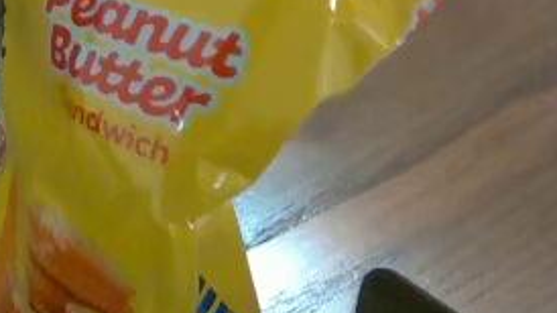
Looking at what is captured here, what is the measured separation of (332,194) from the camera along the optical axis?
123 millimetres

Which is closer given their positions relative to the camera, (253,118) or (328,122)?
(253,118)

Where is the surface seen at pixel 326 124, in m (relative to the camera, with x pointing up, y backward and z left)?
(0.005, -0.115, -0.007)

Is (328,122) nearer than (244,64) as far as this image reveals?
No

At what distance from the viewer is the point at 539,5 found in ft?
0.383

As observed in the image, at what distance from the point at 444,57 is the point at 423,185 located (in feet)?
0.082

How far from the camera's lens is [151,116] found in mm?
65

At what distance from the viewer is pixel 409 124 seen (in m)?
0.121

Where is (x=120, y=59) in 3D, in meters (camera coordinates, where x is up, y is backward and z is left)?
(0.009, -0.063, 0.015)

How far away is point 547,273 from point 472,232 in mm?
23

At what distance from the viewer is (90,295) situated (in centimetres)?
7.3

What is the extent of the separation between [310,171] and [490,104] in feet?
0.109

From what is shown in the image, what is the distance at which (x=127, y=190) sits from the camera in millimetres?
68

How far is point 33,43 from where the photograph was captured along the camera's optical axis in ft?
0.217

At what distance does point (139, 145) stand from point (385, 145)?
6.4cm

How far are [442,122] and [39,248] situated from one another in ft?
0.248

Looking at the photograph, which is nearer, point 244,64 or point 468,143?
point 244,64

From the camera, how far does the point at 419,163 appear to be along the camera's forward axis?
0.413 feet

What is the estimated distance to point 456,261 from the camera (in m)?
0.141

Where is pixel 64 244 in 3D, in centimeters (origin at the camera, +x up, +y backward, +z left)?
(-1.0, -7.2, 2.4)
